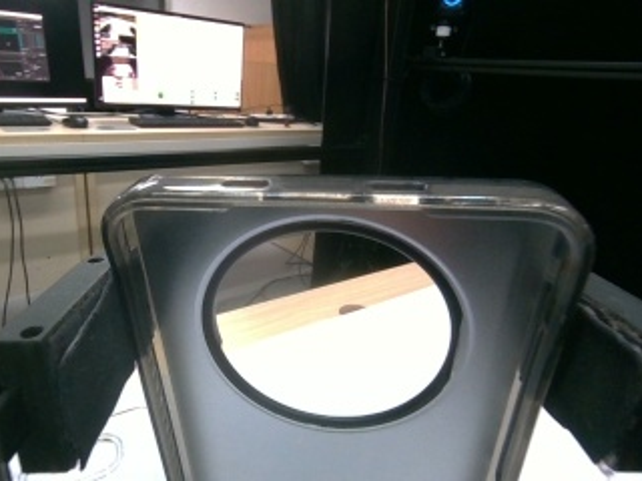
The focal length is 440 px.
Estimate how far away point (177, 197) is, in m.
0.073
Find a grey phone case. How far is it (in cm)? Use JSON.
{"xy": [494, 235], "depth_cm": 6.9}
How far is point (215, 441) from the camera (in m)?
0.089
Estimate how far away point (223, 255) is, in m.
0.076
